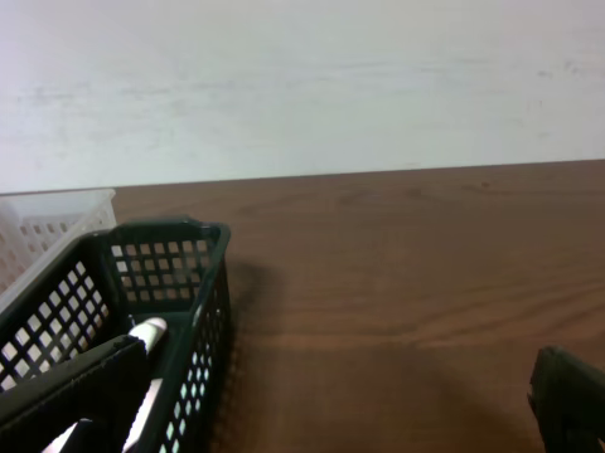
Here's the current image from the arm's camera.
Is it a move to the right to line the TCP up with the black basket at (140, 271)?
no
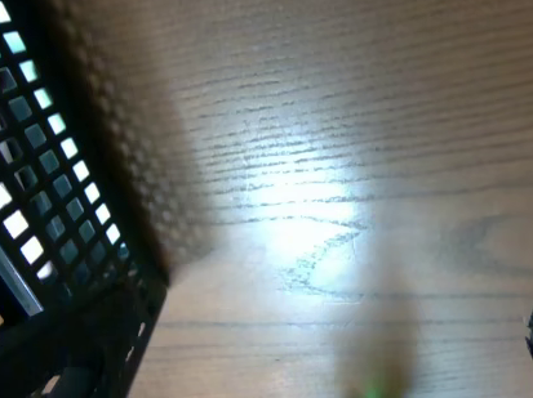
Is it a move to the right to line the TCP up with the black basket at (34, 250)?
no
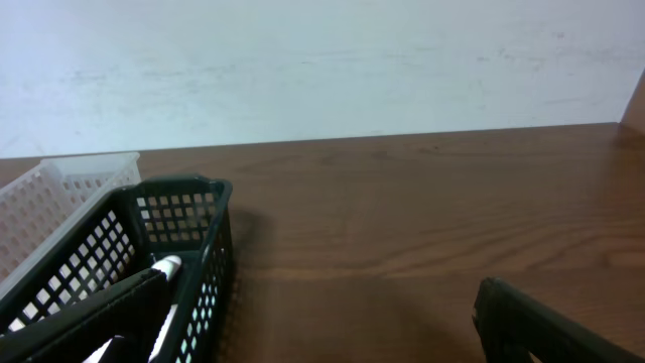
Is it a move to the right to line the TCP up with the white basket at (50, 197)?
no
